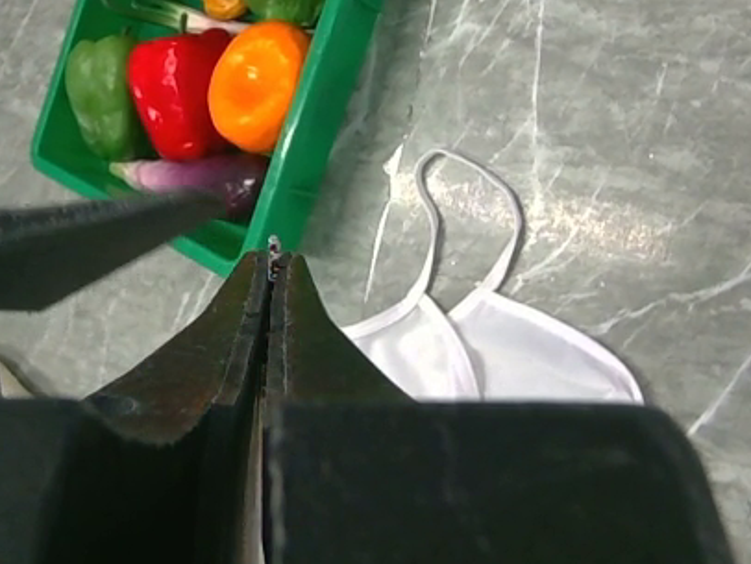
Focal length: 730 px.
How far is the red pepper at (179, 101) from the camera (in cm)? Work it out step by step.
Physical size ≈ 8.4 cm
Endpoints: (179, 36), (179, 159)
Size in pixels = 159 - 36 = 123 px
Depth = focal length · physical size / size in pixels = 730 · 8.4 / 123 = 49.9 cm
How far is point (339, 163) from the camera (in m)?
0.476
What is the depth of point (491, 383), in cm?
39.6
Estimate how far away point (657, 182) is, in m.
0.363
